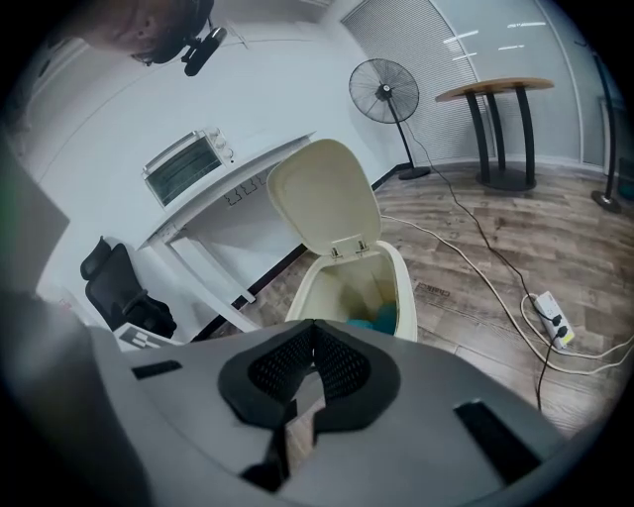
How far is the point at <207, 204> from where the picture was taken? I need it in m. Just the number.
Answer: 0.470
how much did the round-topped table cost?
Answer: i can't tell the table's price from a photo.
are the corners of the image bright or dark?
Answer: dark
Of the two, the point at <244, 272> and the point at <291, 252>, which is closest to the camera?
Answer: point at <244, 272>
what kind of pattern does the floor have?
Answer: wood-plank grain
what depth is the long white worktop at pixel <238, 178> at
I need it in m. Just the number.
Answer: 0.506
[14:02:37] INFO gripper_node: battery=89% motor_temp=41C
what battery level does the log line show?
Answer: the log shows the battery at 89%.
